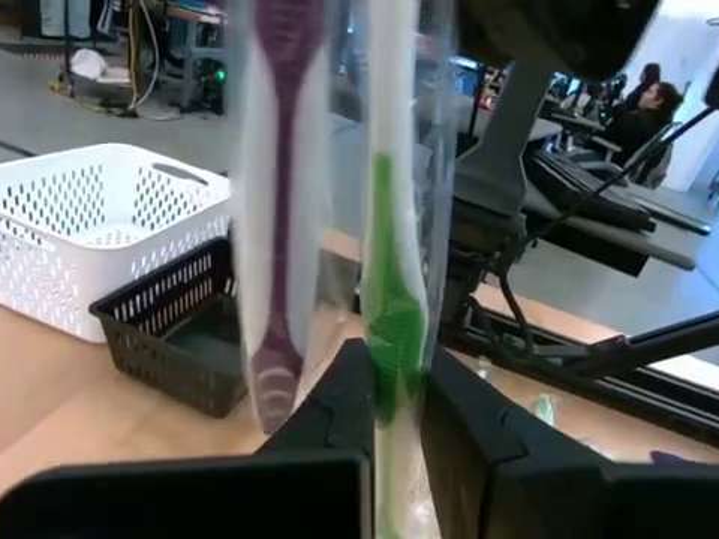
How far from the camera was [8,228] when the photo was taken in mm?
309

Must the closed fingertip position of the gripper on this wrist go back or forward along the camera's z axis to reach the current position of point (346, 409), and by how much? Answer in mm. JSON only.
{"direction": "back", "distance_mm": 37}

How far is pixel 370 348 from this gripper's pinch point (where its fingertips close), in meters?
0.02

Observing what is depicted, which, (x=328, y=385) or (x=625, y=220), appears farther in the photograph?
(x=625, y=220)

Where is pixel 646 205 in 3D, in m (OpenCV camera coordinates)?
(0.541, -0.120, 0.920)

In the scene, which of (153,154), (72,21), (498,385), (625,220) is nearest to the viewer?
(498,385)

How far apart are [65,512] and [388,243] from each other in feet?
0.20

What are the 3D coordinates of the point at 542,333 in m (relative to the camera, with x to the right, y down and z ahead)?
(0.187, 0.065, 0.495)

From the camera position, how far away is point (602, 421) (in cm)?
41.4

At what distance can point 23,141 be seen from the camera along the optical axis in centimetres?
281.7

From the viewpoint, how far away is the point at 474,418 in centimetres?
7.0

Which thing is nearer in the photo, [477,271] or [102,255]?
[102,255]

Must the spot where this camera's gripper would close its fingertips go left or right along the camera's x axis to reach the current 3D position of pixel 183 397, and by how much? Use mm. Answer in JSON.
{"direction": "left", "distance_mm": 122}

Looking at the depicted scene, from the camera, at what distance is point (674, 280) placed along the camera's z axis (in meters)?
3.44

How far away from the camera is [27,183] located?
0.39m

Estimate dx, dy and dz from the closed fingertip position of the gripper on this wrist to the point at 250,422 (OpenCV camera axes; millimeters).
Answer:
(-80, 81, 208)

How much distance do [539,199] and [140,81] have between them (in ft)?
13.82

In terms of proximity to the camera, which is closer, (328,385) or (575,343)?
(328,385)

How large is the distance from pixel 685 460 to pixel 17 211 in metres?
0.58

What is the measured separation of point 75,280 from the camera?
1.027 ft

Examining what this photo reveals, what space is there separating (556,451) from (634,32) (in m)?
0.10

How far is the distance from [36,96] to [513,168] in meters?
4.33

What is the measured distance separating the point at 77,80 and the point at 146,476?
4.74m

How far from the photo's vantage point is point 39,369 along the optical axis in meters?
0.31

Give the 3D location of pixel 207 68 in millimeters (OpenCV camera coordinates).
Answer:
(-1366, -1809, 4331)

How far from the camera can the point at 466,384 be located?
82 millimetres

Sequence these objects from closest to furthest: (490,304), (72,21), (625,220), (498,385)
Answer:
(498,385) < (490,304) < (625,220) < (72,21)
